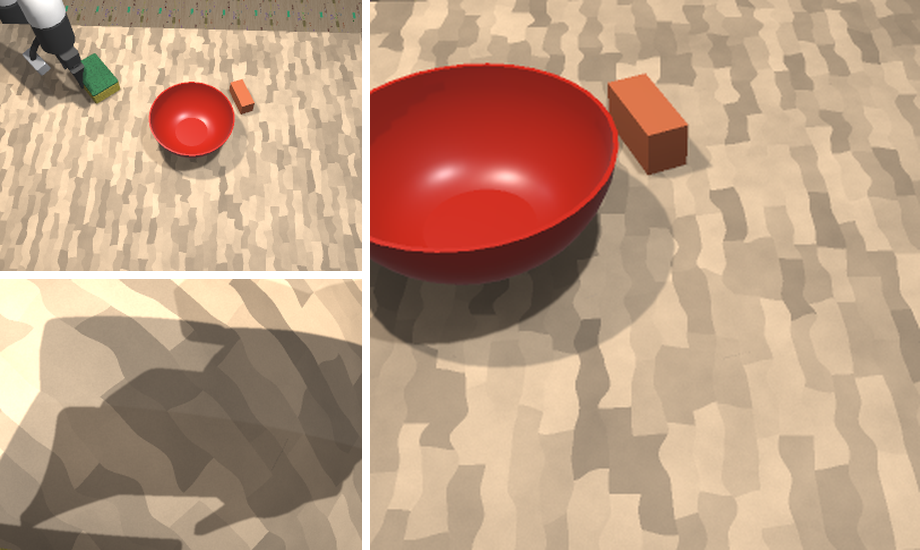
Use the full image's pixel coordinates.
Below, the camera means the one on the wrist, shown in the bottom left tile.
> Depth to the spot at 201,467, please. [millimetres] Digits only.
112
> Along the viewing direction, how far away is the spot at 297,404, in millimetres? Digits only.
124
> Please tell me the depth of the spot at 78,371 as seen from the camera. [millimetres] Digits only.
100
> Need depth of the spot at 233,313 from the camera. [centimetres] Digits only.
11.6
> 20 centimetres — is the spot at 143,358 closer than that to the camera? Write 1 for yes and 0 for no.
1
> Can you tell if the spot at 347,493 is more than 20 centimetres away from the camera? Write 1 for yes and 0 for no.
0
